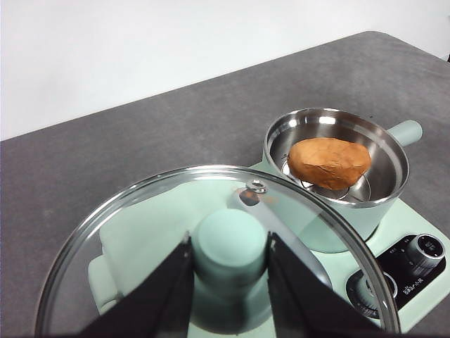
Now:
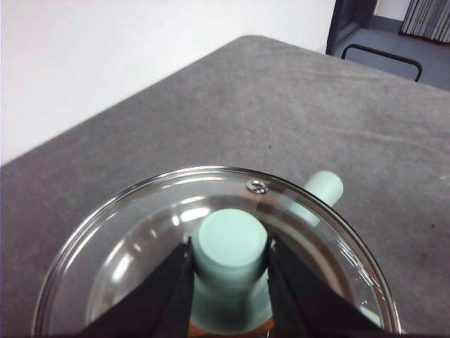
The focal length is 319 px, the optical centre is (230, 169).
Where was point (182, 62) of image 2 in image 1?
[313, 42]
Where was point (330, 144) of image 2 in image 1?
[423, 126]
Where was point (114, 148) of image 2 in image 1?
[253, 92]
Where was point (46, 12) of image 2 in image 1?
out of view
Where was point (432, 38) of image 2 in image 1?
out of view
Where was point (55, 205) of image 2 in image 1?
[214, 117]
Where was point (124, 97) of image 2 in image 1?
[264, 60]
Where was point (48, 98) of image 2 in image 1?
[220, 48]
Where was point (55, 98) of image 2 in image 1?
[224, 49]
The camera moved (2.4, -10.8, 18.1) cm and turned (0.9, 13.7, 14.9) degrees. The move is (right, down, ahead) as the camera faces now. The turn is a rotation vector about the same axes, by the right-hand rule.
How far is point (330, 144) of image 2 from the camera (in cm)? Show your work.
Match in image 1: (423, 126)
Lens distortion: small
Corrected for the turn = (423, 126) rotated by (-0.9, -13.7, -14.9) degrees = (316, 101)
Parallax in y = 101 - 144 = -43 px
Pixels from centre = 101 - 169 = -68 px
Depth = (focal length · move down - pixels from centre · move ahead) / parallax = (319 · (-10.8) - (-68) · 18.1) / (-43) = (-3445.2 - (-1230.8)) / (-43) = -2214.4 / (-43) = 51.5 cm
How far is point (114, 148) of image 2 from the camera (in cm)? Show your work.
Match in image 1: (253, 92)
Lens distortion: small
Corrected for the turn = (253, 92) rotated by (-0.9, -13.7, -14.9) degrees = (157, 102)
Parallax in y = 102 - 148 = -46 px
Pixels from centre = 102 - 169 = -67 px
Depth = (focal length · move down - pixels from centre · move ahead) / parallax = (319 · (-10.8) - (-67) · 18.1) / (-46) = (-3445.2 - (-1212.7)) / (-46) = -2232.5 / (-46) = 48.5 cm
